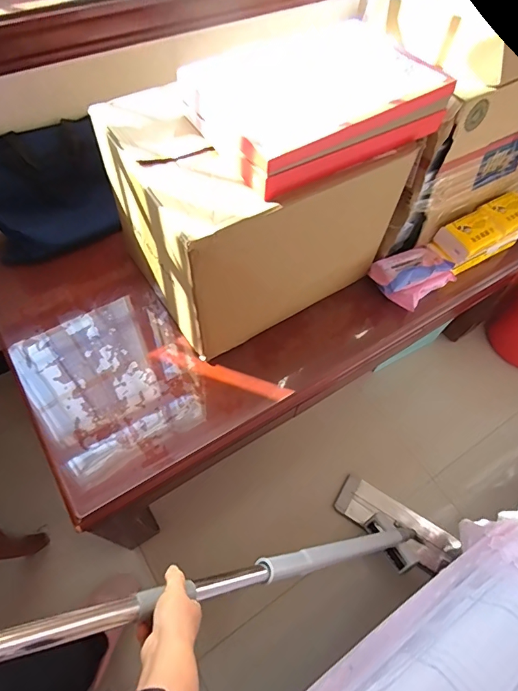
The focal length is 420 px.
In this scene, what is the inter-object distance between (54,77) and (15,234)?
318 millimetres

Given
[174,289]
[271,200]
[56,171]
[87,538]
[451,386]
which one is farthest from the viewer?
[451,386]

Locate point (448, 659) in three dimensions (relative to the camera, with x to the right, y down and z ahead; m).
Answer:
(0.290, 0.481, 0.649)

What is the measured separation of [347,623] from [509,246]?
3.331 feet

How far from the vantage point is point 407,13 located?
822 millimetres

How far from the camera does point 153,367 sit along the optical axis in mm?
855

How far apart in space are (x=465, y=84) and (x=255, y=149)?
44.6cm

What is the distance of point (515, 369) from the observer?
1.427 meters

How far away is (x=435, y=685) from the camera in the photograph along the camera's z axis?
24.74 inches

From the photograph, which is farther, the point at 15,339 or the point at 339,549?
the point at 15,339

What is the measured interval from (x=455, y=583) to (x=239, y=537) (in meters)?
0.891

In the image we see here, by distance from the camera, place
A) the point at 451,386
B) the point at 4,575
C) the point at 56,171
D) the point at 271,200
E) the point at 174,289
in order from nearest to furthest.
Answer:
the point at 271,200 < the point at 174,289 < the point at 56,171 < the point at 4,575 < the point at 451,386

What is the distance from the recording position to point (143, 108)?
72.1cm

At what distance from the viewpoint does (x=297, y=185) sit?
0.637 metres

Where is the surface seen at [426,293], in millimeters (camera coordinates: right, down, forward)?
(381, -119, 962)

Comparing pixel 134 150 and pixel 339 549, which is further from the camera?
pixel 339 549

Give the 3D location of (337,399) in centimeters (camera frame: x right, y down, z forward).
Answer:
(28.8, 19.7, 156.1)

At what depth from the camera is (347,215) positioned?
756 millimetres

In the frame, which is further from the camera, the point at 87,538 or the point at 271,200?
the point at 87,538

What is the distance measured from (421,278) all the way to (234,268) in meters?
0.454

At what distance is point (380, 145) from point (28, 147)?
0.673m

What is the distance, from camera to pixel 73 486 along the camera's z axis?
0.730 m

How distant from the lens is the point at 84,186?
0.922 meters
